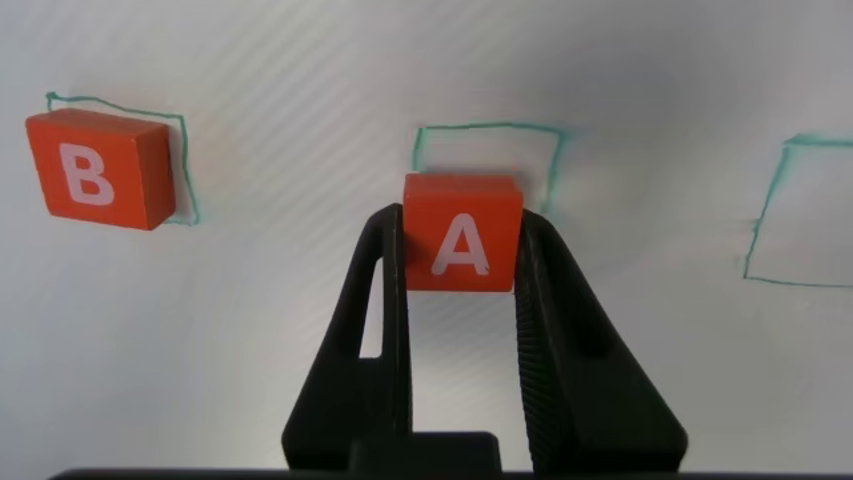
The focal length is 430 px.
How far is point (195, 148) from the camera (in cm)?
12.9
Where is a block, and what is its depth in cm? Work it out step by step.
Position in the image: (99, 151)
Edges: (92, 220), (108, 115)
Size in pixels = √((108 − 92)² + (220 − 115)²) = 106 px
Real size ≈ 3.1 cm
Distance = focal length × real size ÷ size in pixels = 430 × 3.1 ÷ 106 = 12.6 cm
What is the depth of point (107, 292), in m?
0.154
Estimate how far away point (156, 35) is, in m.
0.115
